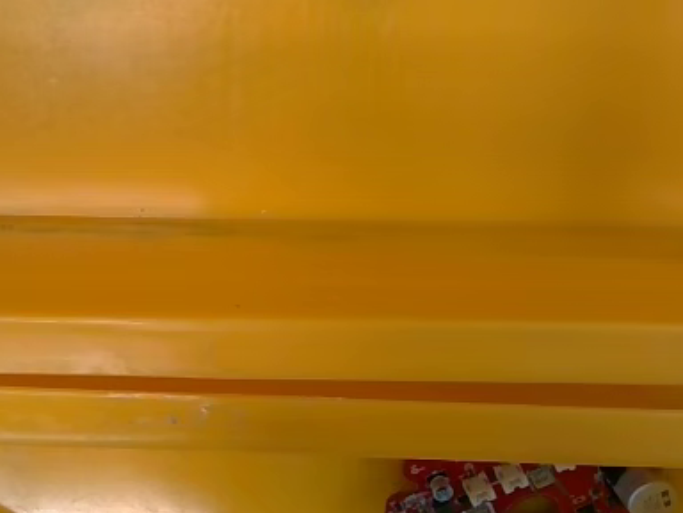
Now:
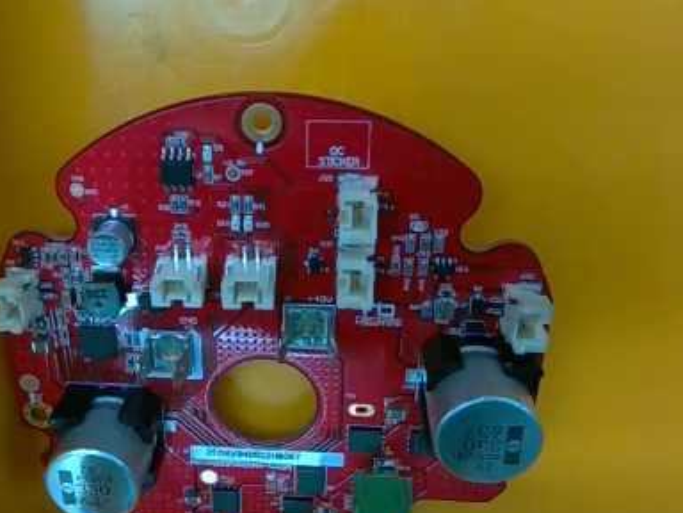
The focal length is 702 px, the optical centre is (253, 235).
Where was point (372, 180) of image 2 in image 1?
out of view
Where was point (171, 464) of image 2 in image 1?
out of view
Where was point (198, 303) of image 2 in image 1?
out of view
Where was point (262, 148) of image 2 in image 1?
out of view
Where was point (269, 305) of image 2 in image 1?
out of view
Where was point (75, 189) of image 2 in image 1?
out of view
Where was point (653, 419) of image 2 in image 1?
out of view
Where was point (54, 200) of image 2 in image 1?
out of view
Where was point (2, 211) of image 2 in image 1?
out of view
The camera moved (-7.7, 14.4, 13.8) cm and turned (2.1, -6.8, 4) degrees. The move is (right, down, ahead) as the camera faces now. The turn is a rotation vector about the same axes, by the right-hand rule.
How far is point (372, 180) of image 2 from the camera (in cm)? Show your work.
In image 1: out of view, so can't triangulate
Depth ≈ 10.3 cm
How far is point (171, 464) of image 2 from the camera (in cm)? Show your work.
In image 1: out of view, so can't triangulate
Depth ≈ 13.0 cm
